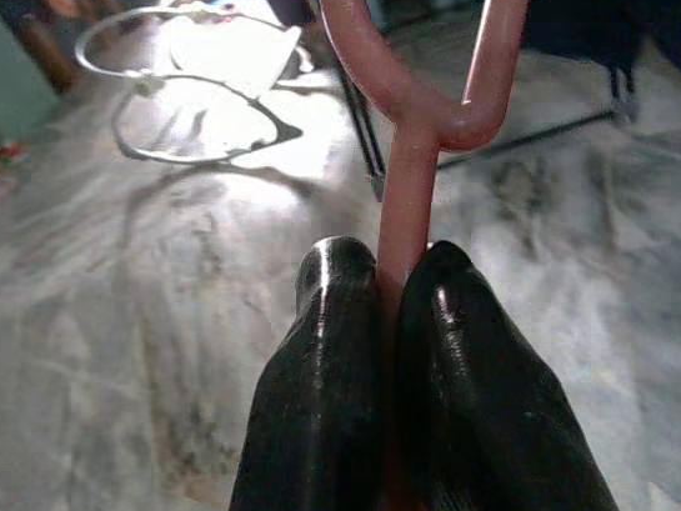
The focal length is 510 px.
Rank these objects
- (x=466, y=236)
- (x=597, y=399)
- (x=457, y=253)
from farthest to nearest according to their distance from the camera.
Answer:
(x=466, y=236) > (x=597, y=399) > (x=457, y=253)

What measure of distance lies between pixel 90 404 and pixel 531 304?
0.853 metres

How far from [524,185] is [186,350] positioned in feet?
2.525

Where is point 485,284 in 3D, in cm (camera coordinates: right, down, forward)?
(2.2, 0.4, 7.7)

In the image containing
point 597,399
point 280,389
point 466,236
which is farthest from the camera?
point 466,236

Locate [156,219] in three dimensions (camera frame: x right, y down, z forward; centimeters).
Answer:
(-47.9, -9.5, 134.2)

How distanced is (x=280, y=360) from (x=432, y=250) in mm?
32

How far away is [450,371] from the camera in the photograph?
6.3 cm

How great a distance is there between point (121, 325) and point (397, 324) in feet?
3.804

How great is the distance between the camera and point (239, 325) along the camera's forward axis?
103.0 centimetres

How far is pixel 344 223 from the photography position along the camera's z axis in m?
1.134

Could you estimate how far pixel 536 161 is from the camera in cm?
108.8

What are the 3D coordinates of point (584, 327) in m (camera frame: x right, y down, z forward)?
(0.401, 0.119, 0.828)

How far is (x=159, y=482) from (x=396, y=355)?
3.041 ft

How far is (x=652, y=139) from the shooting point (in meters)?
1.035

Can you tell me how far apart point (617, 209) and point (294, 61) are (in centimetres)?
91.0

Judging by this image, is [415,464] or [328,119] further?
[328,119]

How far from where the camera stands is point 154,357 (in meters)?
1.040

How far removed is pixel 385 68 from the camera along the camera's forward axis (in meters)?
0.090

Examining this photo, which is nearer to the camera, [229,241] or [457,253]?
[457,253]

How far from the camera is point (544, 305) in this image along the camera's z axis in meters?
0.870

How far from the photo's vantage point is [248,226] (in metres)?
1.217

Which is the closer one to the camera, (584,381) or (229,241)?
(584,381)
